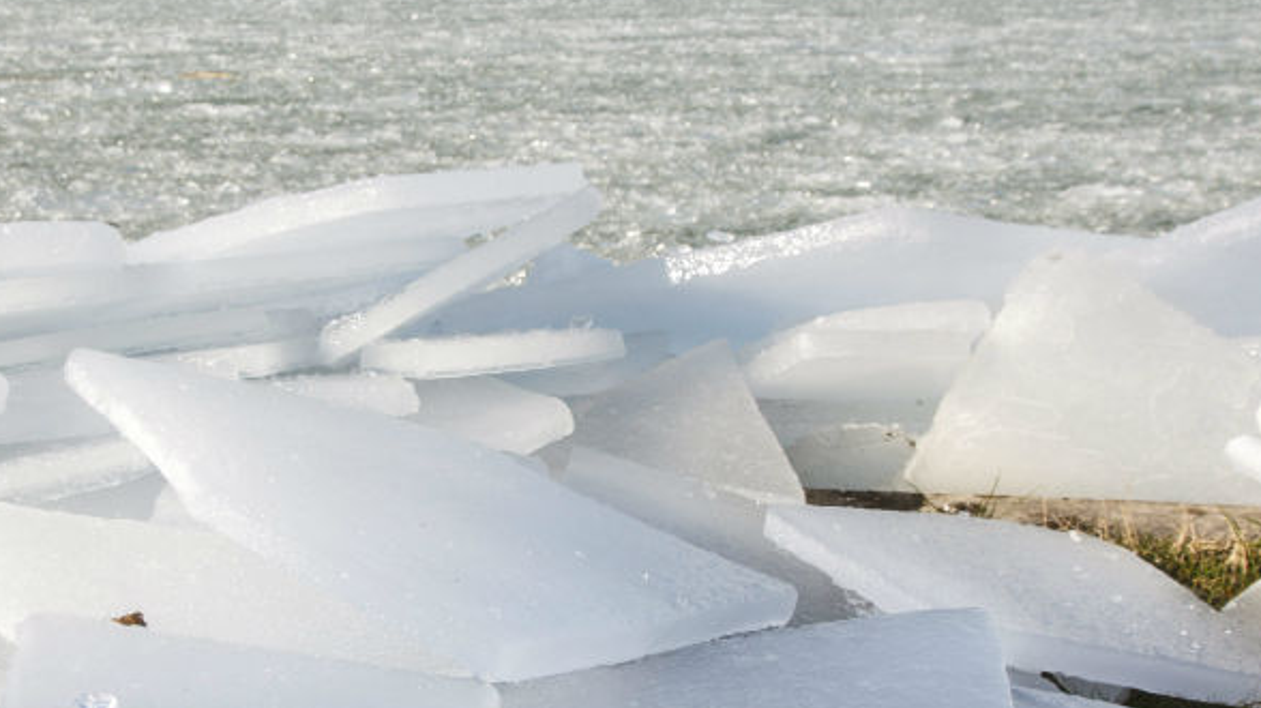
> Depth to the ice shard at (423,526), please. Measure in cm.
206.8 cm
